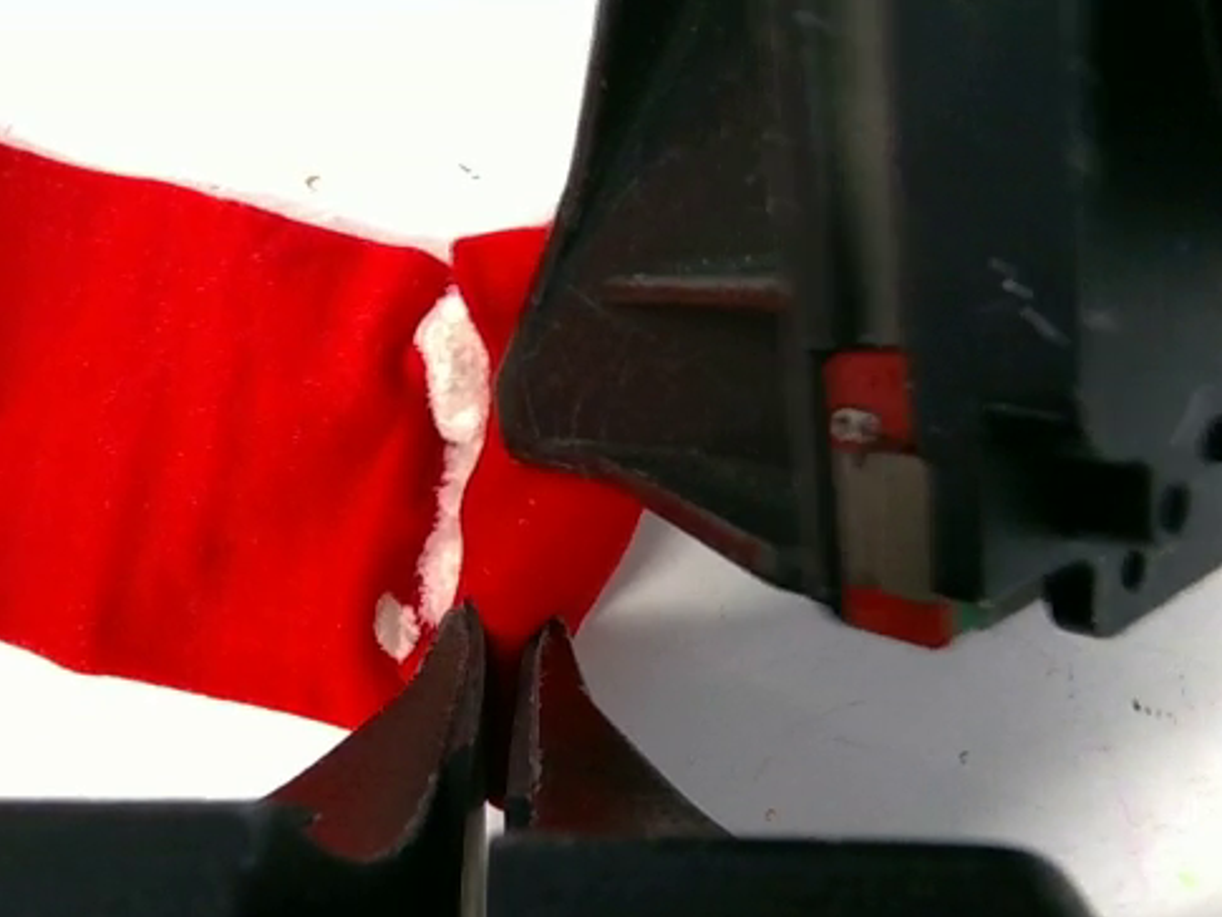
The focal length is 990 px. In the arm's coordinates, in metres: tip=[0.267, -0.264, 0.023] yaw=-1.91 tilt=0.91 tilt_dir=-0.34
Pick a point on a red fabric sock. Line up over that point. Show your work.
Red fabric sock: at (91, 419)
Where the gripper would land: (520, 630)
Error right in the image ≈ -0.070 m
Error up in the image ≈ 0.035 m
Image right, in the arm's axes = (cos(yaw), sin(yaw)) = (cos(-1.91), sin(-1.91)) = (-0.333, -0.943)
Image up, in the arm's axes = (-sin(yaw), cos(yaw)) = (0.943, -0.333)
Move = error right · image right + error up · image up = -0.070 · (-0.333, -0.943) + 0.035 · (0.943, -0.333) = (0.056, 0.054) m
New position = tip + move = (0.267, -0.264) + (0.056, 0.054) = (0.323, -0.210) m
Distance to move = √(0.056² + 0.054²) = 0.078 m
Already lined up (within 0.02 m)? 0.078 ≥ 0.02, so no
